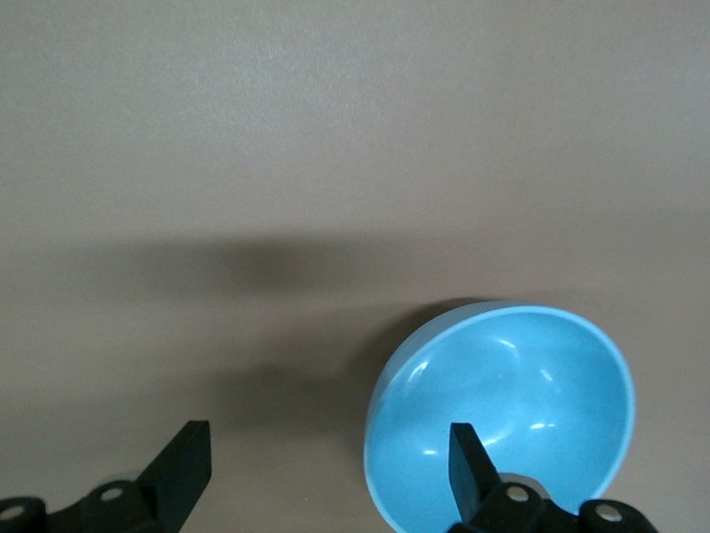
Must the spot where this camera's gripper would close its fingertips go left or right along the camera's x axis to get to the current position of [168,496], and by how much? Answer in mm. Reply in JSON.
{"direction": "left", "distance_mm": 43}

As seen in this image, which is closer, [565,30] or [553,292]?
[565,30]

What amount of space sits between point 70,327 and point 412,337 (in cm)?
16.7

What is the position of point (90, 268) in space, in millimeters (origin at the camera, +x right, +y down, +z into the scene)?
(-126, -1, 201)

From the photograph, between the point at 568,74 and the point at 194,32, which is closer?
the point at 194,32

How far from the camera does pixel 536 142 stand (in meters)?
0.221

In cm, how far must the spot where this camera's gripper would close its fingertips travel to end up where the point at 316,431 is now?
8.3

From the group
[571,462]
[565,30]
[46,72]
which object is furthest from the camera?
[571,462]

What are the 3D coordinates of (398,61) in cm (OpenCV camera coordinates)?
(1.9, -9.8, 20.0)

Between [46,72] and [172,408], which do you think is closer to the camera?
[46,72]

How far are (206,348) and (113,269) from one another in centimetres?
5.8

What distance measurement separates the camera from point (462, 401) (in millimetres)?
242

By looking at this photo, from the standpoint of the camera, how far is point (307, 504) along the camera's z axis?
252 millimetres

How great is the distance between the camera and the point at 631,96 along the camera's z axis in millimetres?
223

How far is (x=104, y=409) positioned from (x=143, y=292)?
2.62 inches

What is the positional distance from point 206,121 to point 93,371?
135mm

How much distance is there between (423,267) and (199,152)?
0.123m

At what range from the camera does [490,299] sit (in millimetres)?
238

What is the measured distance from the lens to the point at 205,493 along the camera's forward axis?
240mm

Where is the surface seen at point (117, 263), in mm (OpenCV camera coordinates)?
(-114, -4, 202)

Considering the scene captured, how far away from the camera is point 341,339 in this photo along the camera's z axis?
0.754ft

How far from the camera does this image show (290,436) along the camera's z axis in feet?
0.785

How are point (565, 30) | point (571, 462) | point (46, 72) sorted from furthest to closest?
point (571, 462) > point (565, 30) > point (46, 72)

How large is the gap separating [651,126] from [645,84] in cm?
2.2

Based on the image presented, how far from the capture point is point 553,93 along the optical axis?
0.216m

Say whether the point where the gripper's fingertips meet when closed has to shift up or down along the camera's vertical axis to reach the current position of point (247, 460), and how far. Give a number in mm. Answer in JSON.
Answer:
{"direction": "down", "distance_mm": 43}

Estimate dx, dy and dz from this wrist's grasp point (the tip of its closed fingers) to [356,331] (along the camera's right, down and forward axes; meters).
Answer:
(0.009, -0.030, 0.066)
